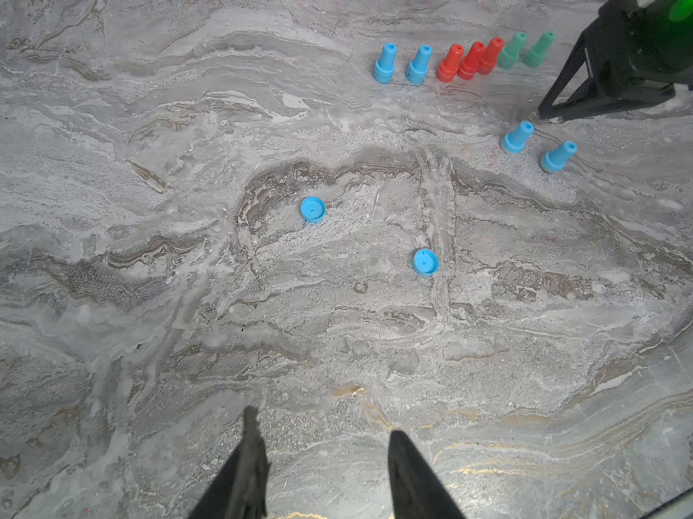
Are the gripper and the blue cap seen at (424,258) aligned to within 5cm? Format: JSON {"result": false}
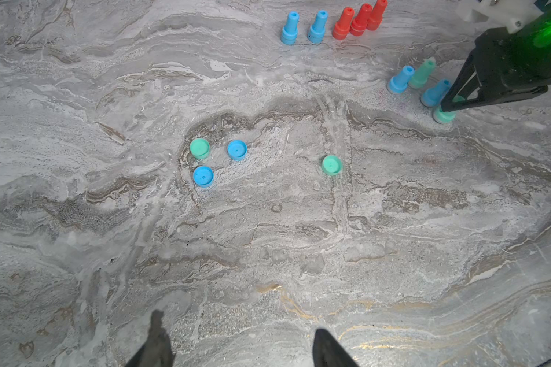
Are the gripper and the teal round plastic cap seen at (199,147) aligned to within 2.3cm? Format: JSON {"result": false}
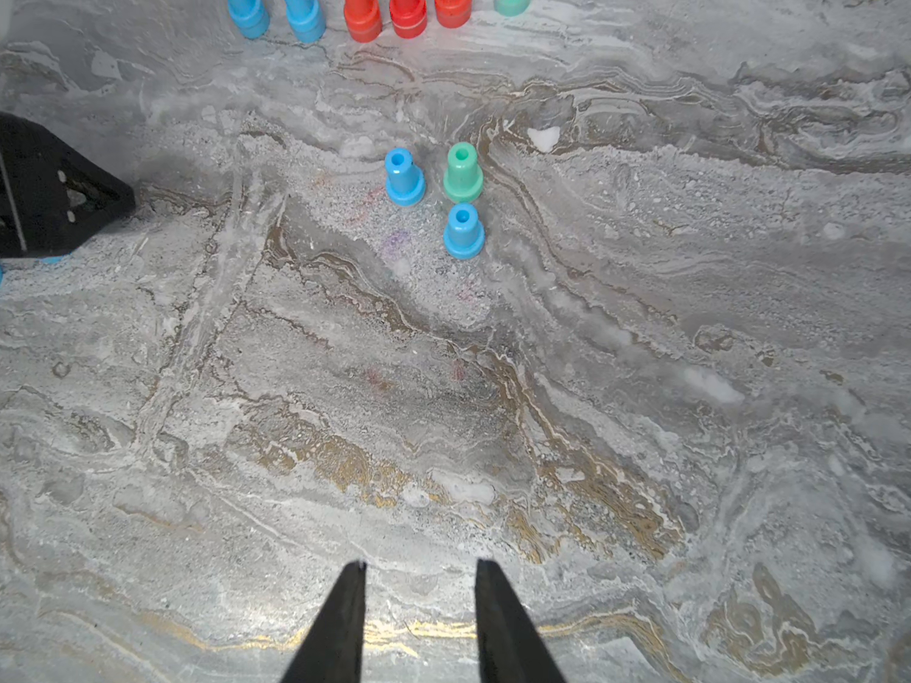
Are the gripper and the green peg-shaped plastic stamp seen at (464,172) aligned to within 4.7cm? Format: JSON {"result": false}
